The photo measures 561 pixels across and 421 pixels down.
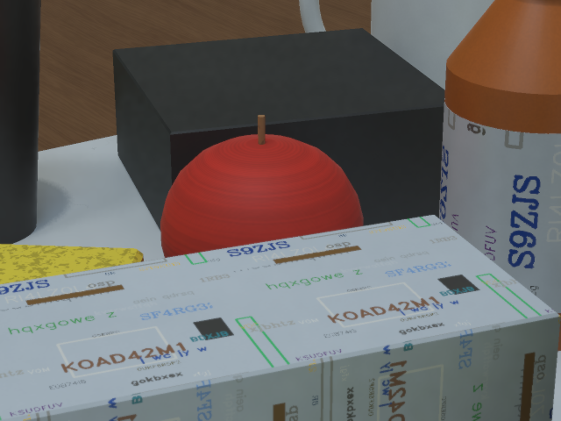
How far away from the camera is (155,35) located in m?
3.85

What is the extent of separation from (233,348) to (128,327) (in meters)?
0.03

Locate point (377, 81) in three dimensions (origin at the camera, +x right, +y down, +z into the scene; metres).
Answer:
(0.042, -0.055, 0.601)

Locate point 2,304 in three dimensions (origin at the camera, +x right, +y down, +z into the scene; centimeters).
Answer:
(-7.1, 2.4, 35.6)

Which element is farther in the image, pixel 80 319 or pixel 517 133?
pixel 517 133

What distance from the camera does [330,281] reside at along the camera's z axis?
0.37m

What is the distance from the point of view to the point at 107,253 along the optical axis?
0.49m

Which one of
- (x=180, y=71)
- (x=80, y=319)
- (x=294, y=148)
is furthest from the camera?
(x=180, y=71)

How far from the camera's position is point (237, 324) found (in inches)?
13.63

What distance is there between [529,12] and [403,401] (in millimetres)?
169

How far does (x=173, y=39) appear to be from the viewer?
3818 mm

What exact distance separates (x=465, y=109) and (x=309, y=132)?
103 mm

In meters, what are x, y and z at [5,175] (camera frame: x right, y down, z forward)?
(-0.110, -0.014, 0.559)

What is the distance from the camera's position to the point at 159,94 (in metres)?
0.58

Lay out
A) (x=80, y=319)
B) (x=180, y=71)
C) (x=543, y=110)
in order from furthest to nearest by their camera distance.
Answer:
(x=180, y=71)
(x=543, y=110)
(x=80, y=319)

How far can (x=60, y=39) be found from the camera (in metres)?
3.81

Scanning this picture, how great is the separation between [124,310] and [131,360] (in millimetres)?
26

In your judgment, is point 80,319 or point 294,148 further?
point 294,148

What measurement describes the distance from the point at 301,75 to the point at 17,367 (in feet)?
1.00

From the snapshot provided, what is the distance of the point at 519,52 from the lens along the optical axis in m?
0.46

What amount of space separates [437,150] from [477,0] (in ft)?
0.39

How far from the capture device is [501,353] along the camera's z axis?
34.9 cm

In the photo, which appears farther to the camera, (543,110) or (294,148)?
(294,148)
